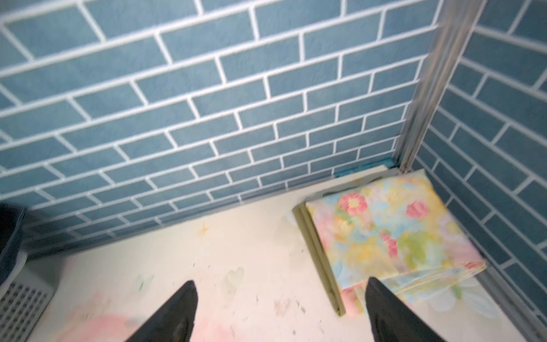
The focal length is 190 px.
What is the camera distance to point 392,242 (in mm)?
327

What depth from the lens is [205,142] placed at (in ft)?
1.216

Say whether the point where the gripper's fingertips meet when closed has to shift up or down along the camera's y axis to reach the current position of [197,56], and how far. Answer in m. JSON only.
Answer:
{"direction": "up", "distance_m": 0.211}

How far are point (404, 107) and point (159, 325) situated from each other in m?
0.499

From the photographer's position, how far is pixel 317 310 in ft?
1.045

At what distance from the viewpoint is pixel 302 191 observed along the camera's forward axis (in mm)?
473

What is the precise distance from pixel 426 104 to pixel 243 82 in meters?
0.356

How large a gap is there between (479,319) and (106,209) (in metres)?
0.714

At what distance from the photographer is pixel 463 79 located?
1.064ft

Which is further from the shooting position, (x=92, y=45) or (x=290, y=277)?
(x=290, y=277)

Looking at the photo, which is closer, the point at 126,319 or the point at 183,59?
the point at 183,59

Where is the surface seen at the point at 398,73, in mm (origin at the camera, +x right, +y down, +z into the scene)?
(220, -180, 353)

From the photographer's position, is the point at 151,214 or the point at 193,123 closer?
the point at 193,123

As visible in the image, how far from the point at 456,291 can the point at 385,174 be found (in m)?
0.238

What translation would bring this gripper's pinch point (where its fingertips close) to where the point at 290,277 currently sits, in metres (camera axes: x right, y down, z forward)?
(0.025, 0.122, 0.263)

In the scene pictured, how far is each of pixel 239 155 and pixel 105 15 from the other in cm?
25.7

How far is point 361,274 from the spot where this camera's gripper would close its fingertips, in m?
0.264

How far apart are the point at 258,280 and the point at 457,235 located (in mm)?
334

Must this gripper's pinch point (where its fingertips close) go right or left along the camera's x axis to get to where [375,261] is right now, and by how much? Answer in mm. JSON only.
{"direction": "right", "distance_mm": 159}

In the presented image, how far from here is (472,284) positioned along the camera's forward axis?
307mm

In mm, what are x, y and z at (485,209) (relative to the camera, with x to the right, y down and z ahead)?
(369, 51, 342)

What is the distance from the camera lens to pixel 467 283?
1.013 ft

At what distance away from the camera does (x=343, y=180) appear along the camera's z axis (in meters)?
0.473

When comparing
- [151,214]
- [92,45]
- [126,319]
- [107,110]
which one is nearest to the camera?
[92,45]

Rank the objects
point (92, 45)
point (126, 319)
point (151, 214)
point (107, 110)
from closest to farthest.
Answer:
point (92, 45) → point (107, 110) → point (126, 319) → point (151, 214)

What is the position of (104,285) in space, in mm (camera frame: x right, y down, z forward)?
(-367, 211, 406)

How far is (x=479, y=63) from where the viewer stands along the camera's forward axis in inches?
11.64
